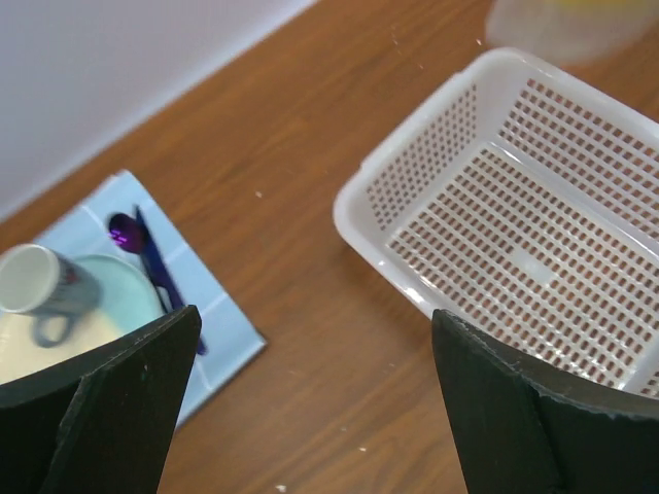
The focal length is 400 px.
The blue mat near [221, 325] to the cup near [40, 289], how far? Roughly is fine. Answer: 18 centimetres
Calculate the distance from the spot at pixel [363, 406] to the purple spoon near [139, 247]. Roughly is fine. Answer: 32 centimetres
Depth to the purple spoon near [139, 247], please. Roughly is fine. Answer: 48 centimetres
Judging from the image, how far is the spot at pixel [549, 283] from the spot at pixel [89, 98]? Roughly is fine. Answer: 59 centimetres
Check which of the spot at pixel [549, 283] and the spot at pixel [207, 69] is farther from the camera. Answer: The spot at pixel [207, 69]
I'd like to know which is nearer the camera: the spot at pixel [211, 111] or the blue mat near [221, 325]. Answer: The blue mat near [221, 325]
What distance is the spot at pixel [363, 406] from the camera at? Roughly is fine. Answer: 41 centimetres
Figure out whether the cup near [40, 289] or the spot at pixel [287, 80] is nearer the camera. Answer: The cup near [40, 289]
